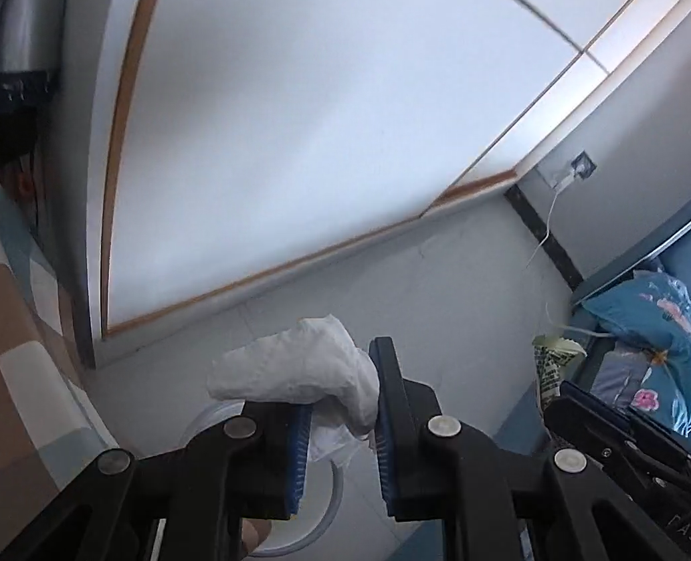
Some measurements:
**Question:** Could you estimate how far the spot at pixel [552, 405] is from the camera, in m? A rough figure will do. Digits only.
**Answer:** 0.17

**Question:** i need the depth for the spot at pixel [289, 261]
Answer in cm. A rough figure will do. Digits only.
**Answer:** 71

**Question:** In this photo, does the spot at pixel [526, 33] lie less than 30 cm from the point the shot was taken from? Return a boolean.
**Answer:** false

